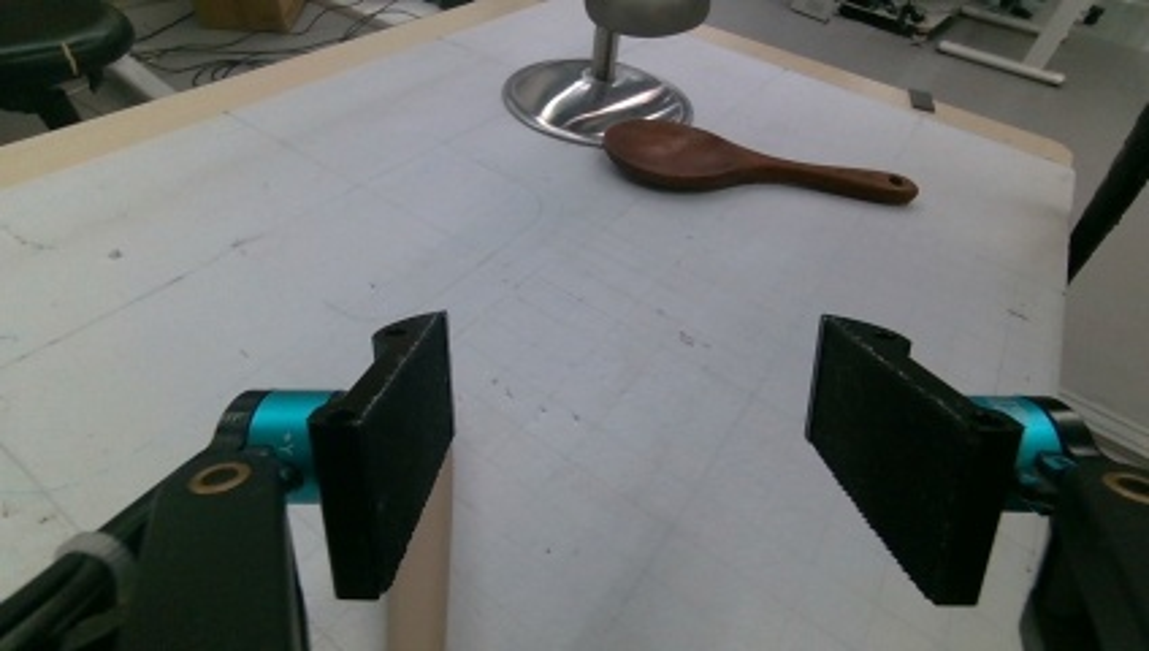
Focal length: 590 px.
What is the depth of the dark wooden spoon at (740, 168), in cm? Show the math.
Actual size ~ 20.9 cm
Endpoints: (606, 142), (909, 203)
Apparent size = sqrt((909 - 606)**2 + (203 - 142)**2) = 309 px
Depth = focal length * actual size / apparent size = 590 * 20.9 / 309 = 39.9 cm
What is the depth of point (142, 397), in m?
0.234
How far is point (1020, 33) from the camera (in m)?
2.926
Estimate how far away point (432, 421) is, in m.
0.095
